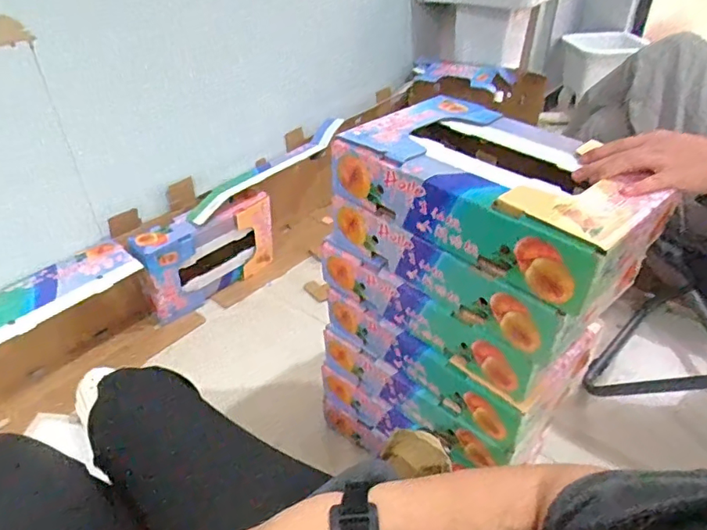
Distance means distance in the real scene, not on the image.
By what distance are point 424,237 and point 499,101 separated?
1311mm

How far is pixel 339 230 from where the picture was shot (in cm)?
84.7

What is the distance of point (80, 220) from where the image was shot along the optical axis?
1236mm

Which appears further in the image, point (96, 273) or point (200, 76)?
point (200, 76)

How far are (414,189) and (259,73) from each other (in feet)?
3.490

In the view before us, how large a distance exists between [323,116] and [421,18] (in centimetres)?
49.7

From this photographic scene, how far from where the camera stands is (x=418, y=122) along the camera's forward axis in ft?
2.517

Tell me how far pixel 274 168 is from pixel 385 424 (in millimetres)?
812

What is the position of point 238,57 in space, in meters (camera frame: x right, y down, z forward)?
(-0.340, -0.612, 1.494)

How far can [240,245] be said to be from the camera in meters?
1.481

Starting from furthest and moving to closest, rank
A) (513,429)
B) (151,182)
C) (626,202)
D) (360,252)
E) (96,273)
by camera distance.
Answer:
(151,182) > (96,273) > (360,252) > (513,429) > (626,202)

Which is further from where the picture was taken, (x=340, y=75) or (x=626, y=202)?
(x=340, y=75)

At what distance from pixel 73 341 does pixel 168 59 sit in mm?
779

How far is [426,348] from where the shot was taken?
80.9cm

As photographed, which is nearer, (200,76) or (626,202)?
(626,202)

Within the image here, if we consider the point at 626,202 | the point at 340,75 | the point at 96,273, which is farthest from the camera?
the point at 340,75

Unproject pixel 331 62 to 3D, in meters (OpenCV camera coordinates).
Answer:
(-0.075, -0.674, 1.700)

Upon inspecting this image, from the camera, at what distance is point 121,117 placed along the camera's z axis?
1.272 meters

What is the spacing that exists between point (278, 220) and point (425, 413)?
1.024 m

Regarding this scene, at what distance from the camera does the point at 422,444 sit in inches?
22.01

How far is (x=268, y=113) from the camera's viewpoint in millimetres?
1580

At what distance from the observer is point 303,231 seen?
5.655ft

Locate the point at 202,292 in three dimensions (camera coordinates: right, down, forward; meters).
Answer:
(-0.430, 0.079, 1.436)
